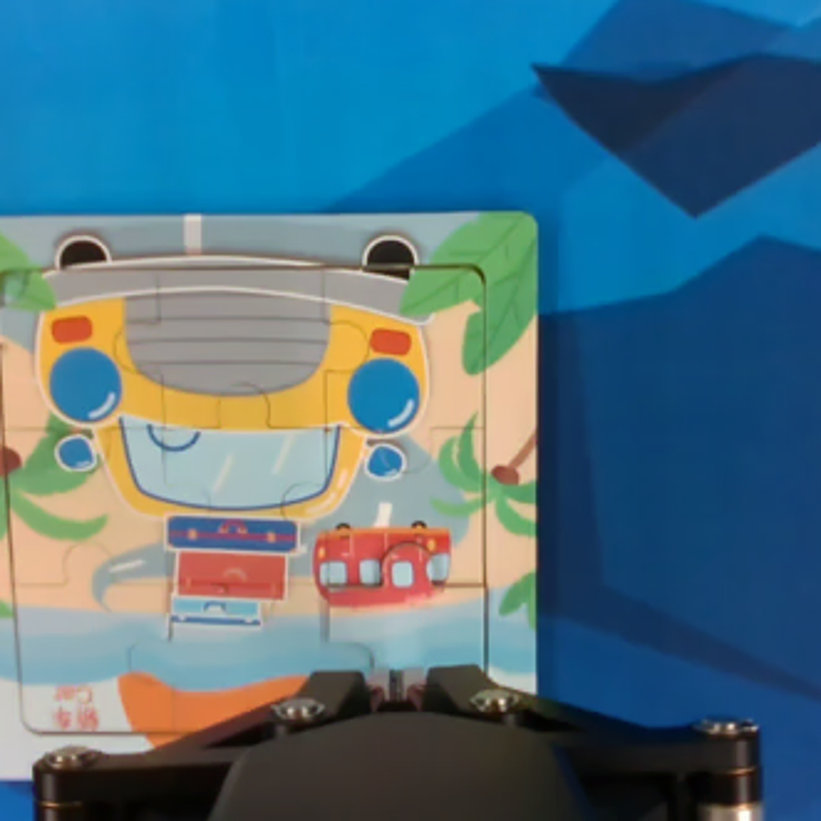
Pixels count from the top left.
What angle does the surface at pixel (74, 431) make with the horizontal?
1 deg
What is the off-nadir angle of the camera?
10 deg
